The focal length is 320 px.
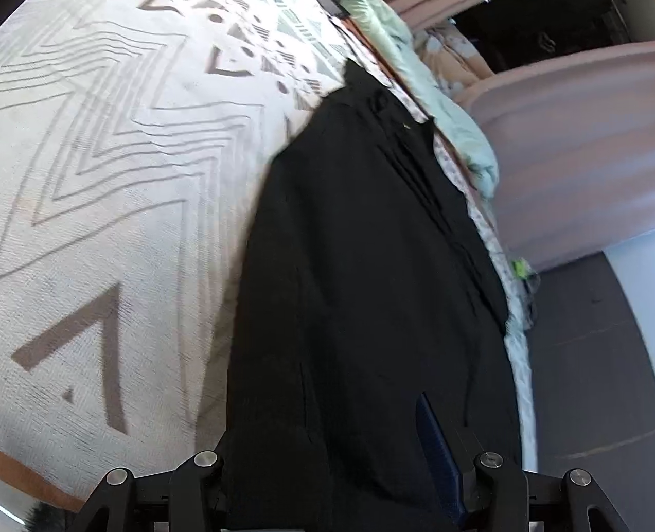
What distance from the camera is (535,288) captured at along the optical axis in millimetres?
1723

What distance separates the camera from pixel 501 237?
1756 millimetres

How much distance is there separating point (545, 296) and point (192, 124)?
2257 mm

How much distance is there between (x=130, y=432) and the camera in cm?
7.1

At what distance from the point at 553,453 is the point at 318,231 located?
71.03 inches

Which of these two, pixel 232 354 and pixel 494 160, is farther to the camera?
pixel 494 160

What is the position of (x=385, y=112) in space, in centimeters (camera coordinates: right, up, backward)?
(7.4, 21.2, -39.4)

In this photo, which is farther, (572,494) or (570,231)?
(570,231)

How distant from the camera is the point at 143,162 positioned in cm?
11.4

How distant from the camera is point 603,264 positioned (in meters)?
1.579

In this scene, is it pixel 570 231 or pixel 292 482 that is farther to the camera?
pixel 570 231

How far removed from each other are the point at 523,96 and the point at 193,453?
1706 millimetres

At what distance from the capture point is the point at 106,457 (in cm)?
6.2

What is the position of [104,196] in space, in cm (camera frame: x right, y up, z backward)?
(-8.2, 2.9, -9.4)

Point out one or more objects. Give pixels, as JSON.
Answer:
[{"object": "mint-green quilt", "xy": [411, 65]}, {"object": "large black garment", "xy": [371, 287]}, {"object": "white zigzag-patterned blanket", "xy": [87, 174]}]

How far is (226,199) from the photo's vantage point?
0.481 feet

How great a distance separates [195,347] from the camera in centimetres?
10.4
